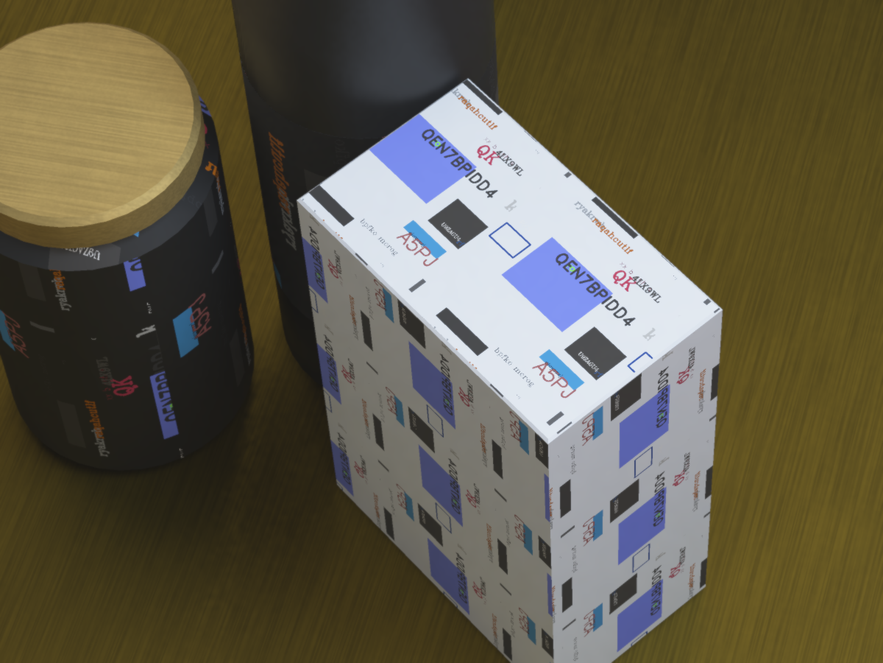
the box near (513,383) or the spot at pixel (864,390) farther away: the spot at pixel (864,390)
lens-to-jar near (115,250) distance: 919 mm
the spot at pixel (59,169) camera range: 915 mm
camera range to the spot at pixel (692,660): 980 mm
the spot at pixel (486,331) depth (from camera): 855 mm
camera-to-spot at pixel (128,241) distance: 920 mm
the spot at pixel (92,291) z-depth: 929 mm
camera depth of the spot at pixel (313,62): 880 mm
